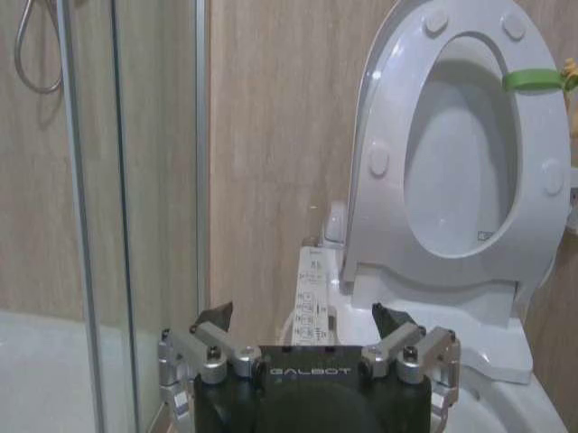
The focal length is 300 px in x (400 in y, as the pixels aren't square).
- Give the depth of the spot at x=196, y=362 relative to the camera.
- 14 cm
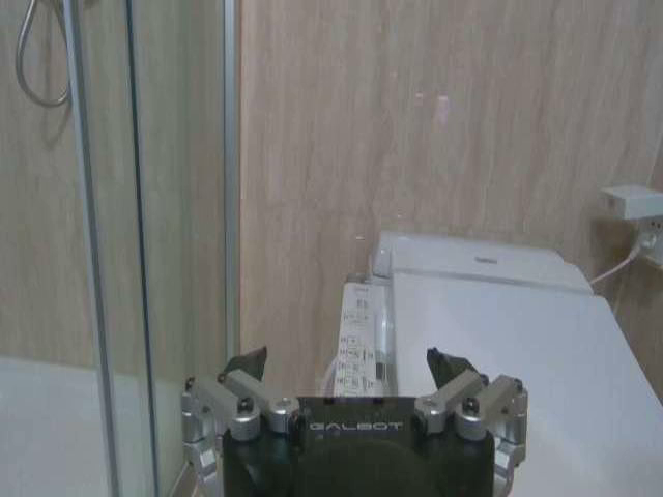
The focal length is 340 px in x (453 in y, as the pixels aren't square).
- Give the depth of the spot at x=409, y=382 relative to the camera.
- 49 cm
